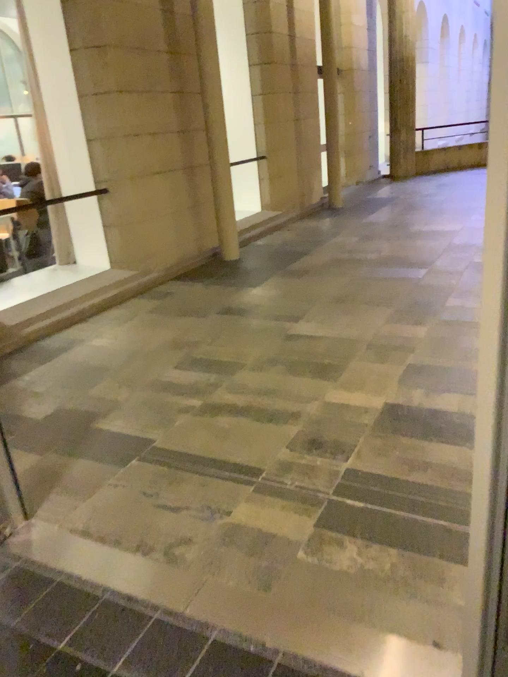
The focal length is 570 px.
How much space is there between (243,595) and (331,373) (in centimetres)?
165

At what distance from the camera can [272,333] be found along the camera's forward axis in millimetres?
3918

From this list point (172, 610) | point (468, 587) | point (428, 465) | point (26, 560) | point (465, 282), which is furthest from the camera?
point (465, 282)

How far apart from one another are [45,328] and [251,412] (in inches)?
93.3

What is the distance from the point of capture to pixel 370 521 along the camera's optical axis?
79.4 inches

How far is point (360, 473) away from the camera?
2293 mm

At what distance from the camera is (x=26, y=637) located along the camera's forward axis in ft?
5.51

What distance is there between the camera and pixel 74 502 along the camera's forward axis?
227 centimetres

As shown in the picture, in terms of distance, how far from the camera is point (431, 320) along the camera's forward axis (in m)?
3.87

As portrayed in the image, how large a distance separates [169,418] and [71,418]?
0.55m

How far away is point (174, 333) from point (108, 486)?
1.86 m

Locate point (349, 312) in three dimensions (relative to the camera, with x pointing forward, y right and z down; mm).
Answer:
(4176, 711, -140)

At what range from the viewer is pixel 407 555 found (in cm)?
184

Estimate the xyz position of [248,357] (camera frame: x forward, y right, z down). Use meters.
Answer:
(3.54, -0.03, 0.16)

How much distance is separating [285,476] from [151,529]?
0.58 metres

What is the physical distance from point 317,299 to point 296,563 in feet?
9.53

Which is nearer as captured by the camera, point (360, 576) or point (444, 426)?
point (360, 576)

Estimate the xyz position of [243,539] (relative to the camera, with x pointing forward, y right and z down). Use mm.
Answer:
(1989, -33, 732)

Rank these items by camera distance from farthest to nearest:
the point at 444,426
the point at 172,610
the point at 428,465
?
1. the point at 444,426
2. the point at 428,465
3. the point at 172,610

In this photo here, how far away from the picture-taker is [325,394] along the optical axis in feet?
9.77

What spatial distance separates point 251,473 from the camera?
2.37 meters

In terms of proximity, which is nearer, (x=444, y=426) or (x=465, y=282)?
(x=444, y=426)

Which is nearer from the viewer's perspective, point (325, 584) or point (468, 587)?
point (468, 587)
